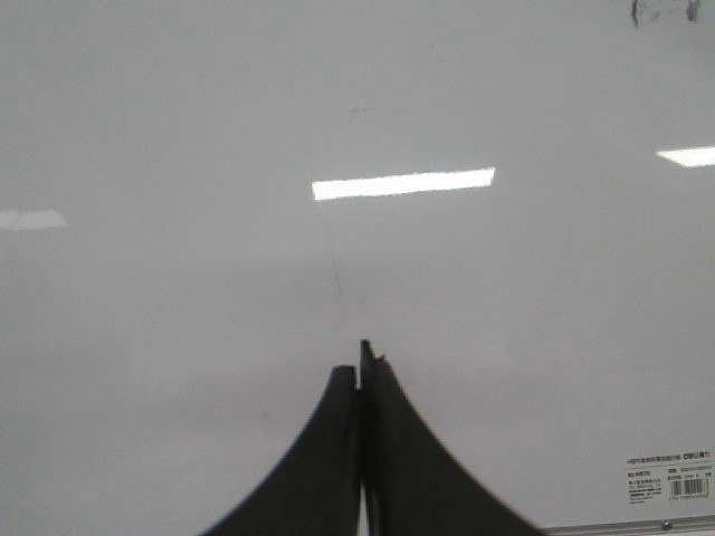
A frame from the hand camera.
Input: Which vertical edge of the picture, left or right, is nearest to the board @ (168, 112)?
A: left
B: right
Output: A
Input: In a 1x2 grid whose cells are indexed by decreasing x, which cell contains the small printed label @ (668, 478), column 1 or column 0?
A: column 0
B: column 1
Output: A
